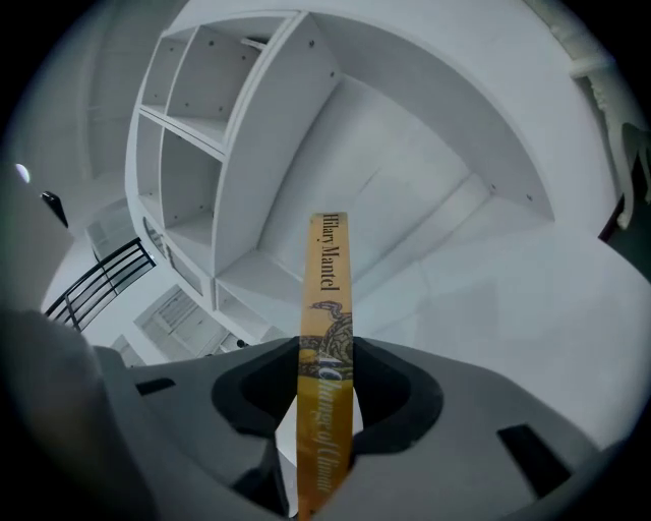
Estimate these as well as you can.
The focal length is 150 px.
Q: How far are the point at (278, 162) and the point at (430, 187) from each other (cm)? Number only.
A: 41.2
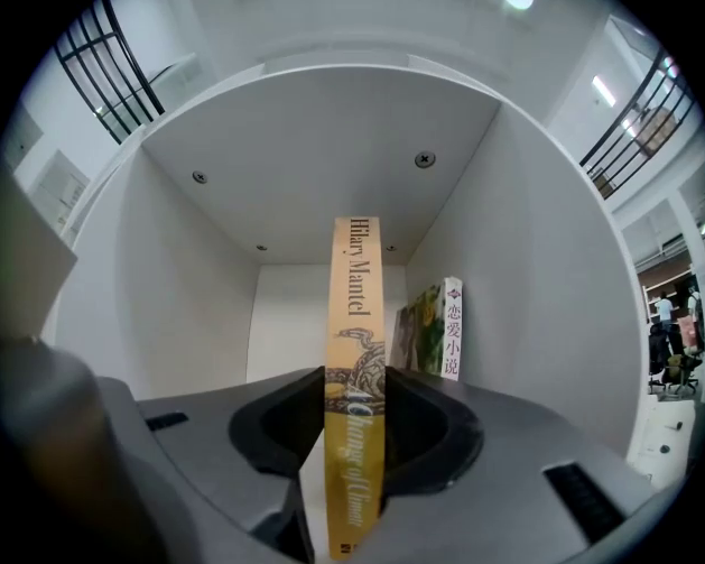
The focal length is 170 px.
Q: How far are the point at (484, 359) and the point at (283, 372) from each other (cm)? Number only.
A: 25.3
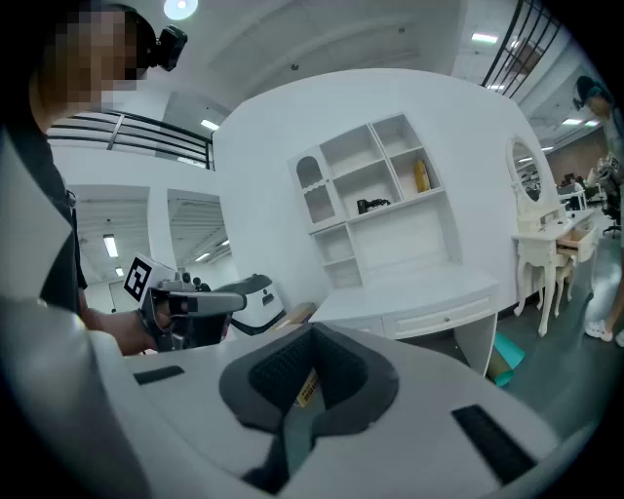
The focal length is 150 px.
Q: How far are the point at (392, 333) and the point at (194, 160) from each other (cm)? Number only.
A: 323.6
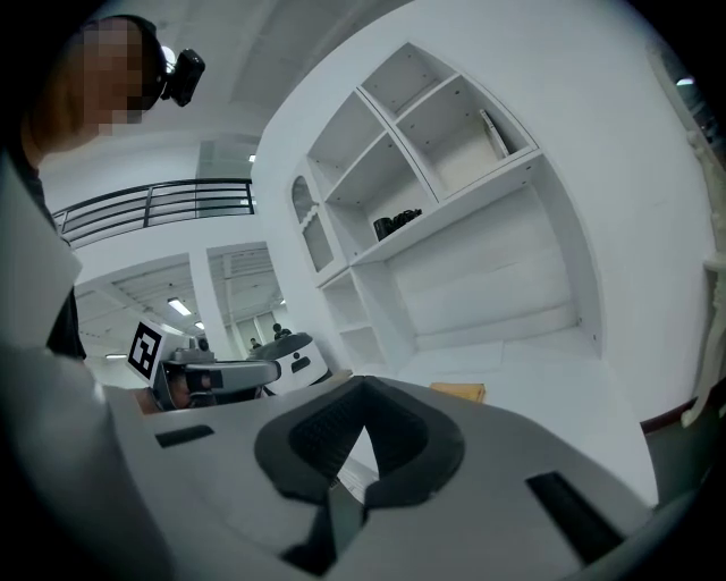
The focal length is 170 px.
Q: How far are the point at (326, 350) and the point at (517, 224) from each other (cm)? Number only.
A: 160.2
